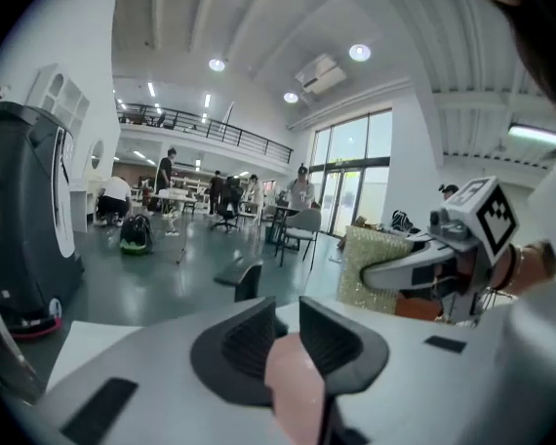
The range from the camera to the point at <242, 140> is 5.53 metres.
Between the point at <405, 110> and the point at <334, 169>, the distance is 2.92 metres.
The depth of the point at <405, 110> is 2.52 metres.
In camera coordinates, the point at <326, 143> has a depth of 5.27 metres.
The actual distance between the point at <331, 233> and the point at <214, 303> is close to 4.59 metres.
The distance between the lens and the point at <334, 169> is 4.91 metres.
